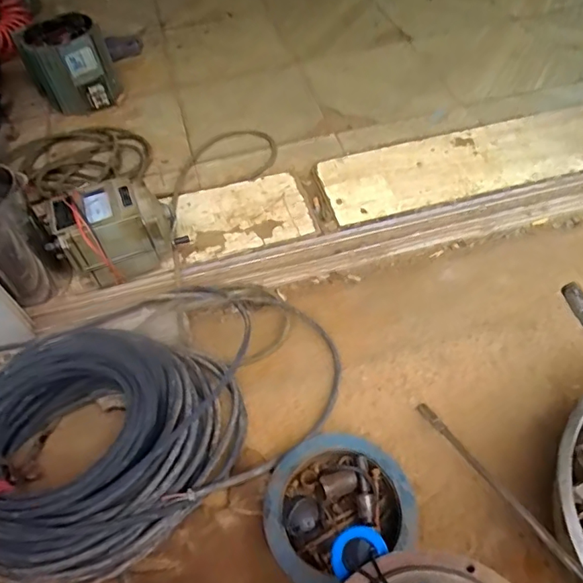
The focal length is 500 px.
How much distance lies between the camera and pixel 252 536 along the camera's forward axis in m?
0.543

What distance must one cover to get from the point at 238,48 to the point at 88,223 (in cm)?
72.9

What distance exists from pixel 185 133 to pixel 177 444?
0.790m

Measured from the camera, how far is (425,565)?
34.6 cm

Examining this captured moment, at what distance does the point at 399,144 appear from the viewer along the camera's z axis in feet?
3.355

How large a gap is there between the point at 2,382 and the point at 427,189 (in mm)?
746

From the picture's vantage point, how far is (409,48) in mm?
1208

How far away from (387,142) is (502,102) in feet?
0.993

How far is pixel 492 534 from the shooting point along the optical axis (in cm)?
53.7

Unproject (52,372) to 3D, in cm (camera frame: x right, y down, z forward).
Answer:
(-28.8, 9.7, 60.5)

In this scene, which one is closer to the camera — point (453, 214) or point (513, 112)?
point (453, 214)

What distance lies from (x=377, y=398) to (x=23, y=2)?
1.283 m

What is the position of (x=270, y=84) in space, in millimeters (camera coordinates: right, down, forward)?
(-49, -477, 1160)

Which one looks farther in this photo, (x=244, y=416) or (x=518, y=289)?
(x=518, y=289)

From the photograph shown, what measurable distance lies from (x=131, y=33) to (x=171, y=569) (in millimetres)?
1237

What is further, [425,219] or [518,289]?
[425,219]

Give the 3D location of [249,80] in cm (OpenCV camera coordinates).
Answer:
(-9.9, -49.6, 118.5)

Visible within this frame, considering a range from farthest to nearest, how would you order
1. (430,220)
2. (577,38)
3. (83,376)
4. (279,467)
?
(577,38) > (430,220) > (83,376) > (279,467)

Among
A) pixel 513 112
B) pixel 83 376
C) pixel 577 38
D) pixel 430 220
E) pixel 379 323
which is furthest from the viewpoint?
pixel 577 38

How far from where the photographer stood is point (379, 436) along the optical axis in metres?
0.603

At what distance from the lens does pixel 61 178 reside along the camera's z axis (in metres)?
1.023

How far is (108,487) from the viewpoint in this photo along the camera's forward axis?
0.498 meters

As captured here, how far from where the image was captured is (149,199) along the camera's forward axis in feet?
2.628
